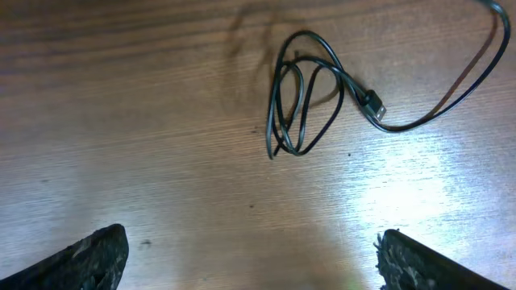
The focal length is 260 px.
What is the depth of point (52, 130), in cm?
22.7
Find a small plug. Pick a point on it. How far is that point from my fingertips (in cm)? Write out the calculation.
Where the fingertips would meet: pixel (255, 240), depth ≈ 9.5 cm
Small plug: pixel (375, 109), depth ≈ 20.2 cm
Ahead = object depth − fingertip depth = 20.2 − 9.5 = 10.7 cm
Right of the fingertips ≈ 9.3 cm
Down from the fingertips ≈ -6.2 cm
Straight-line distance = √(ahead² + right² + down²) = √(10.7² + 9.3² + (-6.2)²) = 15.5 cm
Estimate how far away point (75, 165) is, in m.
0.238
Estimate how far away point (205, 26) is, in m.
0.196
